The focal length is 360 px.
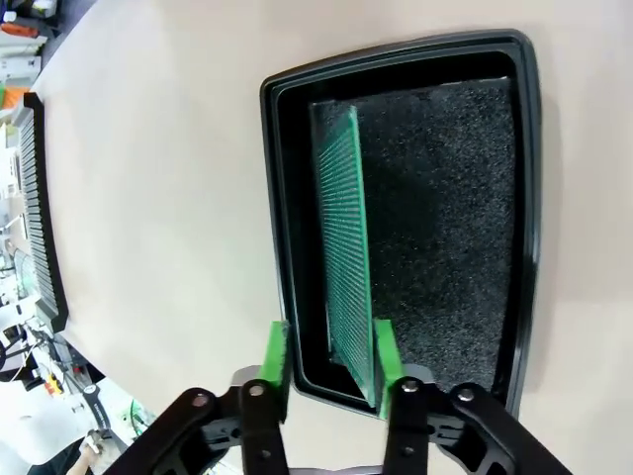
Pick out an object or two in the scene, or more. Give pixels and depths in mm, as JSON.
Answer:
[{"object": "black tray", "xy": [286, 198], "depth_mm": 194}]

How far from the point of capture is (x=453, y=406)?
9.2cm

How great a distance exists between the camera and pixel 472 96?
0.143 metres

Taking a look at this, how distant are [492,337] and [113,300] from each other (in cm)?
46.2

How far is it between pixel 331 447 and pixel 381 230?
0.630 feet

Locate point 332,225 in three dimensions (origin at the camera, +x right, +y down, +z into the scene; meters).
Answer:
(0.008, -0.010, 0.183)

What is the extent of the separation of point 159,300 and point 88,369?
2401 mm

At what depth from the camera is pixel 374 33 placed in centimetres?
17.3

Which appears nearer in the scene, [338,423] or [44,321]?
[338,423]

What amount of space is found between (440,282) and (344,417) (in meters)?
0.140

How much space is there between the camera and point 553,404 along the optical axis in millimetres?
158

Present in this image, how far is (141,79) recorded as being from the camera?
0.300 meters

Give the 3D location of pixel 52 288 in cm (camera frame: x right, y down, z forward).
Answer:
(-53.1, 8.7, 57.0)

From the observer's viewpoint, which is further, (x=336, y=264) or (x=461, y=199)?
(x=336, y=264)

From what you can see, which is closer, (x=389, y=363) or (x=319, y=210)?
(x=389, y=363)

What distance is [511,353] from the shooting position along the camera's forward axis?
5.66 inches

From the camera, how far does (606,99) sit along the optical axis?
11.7 cm

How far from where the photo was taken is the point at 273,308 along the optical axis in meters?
0.260
